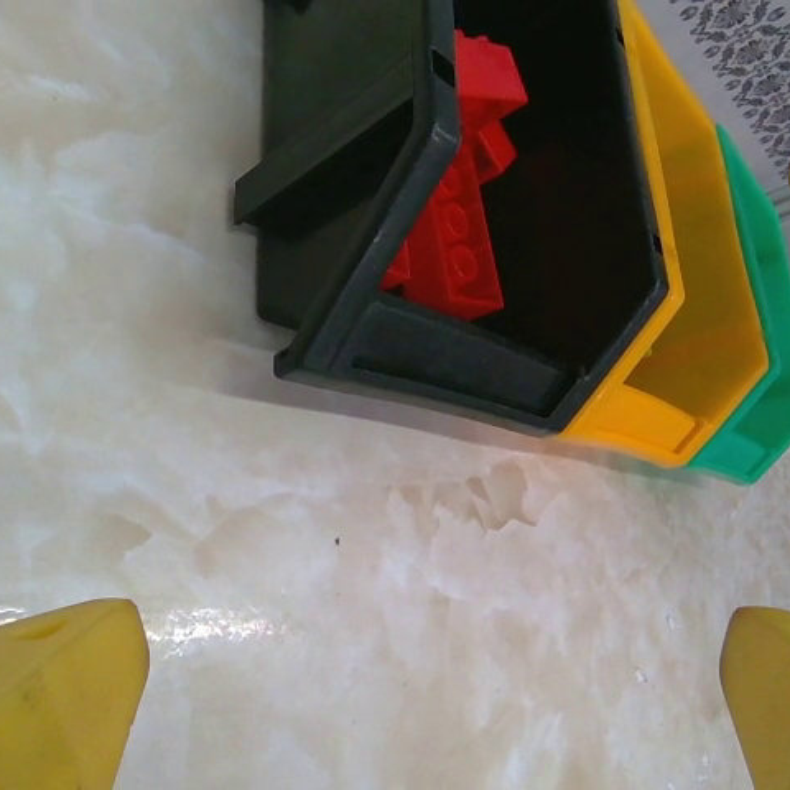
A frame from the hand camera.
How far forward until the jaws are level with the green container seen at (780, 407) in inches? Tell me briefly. 11.5 inches more.
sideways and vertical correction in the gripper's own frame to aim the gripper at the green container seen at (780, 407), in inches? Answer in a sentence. It's 8.5 inches right and 4.3 inches down.
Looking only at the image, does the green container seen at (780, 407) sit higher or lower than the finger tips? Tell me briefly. The green container seen at (780, 407) is higher in the image.
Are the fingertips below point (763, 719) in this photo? No.
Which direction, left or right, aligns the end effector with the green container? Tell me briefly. Right.
